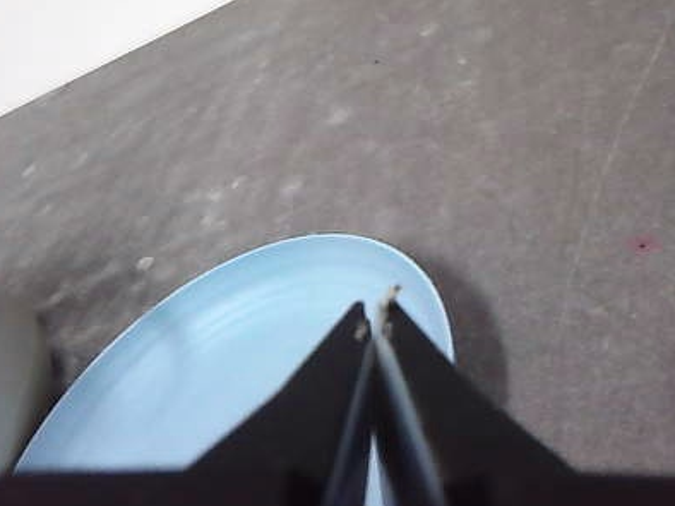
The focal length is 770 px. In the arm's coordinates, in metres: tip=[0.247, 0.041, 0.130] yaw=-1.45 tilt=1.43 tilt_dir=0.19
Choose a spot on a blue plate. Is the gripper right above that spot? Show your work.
Blue plate: pixel (208, 364)
Spot straight below the gripper: below the image
Gap right in the image: about -0.140 m
Gap up in the image: about 0.156 m
Image right, in the arm's axes = (cos(yaw), sin(yaw)) = (cos(-1.45), sin(-1.45)) = (0.121, -0.993)
Image up, in the arm's axes = (-sin(yaw), cos(yaw)) = (0.993, 0.121)
Move = gap right * image right + gap up * image up = -0.140 * (0.121, -0.993) + 0.156 * (0.993, 0.121) = (0.138, 0.158) m
New position = tip + move = (0.247, 0.041) + (0.138, 0.158) = (0.385, 0.199) m
Length of the move = sqrt(0.138^2 + 0.158^2) = 0.210 m
Lined up (within 0.02 m)? 0.210 >= 0.02, so no
